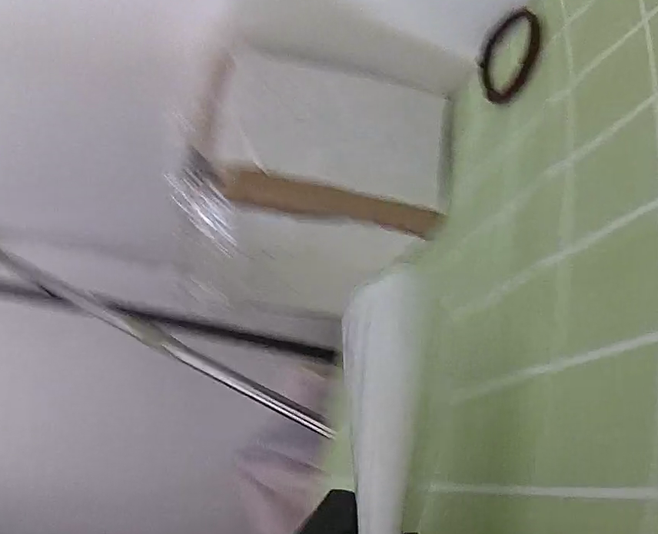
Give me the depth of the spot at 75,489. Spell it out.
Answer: Seventy-two centimetres
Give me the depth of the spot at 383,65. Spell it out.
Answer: Thirty-five centimetres
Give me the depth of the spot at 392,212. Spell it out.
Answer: Thirty-one centimetres
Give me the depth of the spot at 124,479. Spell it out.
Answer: Seventy-four centimetres
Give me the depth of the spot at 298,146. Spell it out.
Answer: Thirty-one centimetres
